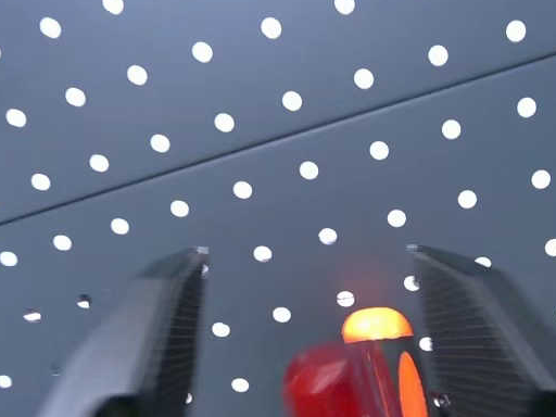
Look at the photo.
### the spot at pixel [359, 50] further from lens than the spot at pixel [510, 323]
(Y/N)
Y

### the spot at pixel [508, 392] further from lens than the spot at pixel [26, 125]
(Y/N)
N

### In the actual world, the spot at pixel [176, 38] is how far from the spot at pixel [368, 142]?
They're about 9.0 centimetres apart.

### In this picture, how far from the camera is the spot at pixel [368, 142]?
17.8 centimetres, roughly.

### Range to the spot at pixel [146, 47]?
17.7 centimetres, roughly.

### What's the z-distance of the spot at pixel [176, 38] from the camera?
The camera is 17.6 centimetres from the spot at pixel [176, 38].

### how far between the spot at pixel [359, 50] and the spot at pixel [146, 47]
I get 8.7 centimetres.

